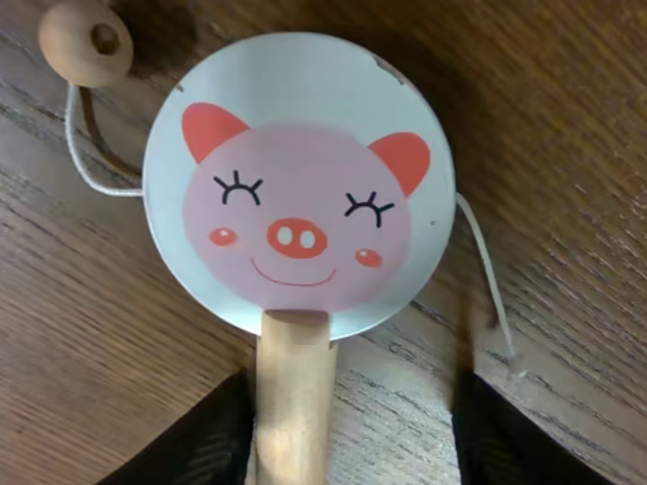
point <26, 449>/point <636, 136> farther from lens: point <26, 449>
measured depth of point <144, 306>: 9.1 cm
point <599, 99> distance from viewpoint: 7.0 cm
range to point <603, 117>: 7.1 cm
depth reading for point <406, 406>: 9.6 cm
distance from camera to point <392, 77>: 6.2 cm
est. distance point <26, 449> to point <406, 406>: 9.0 cm
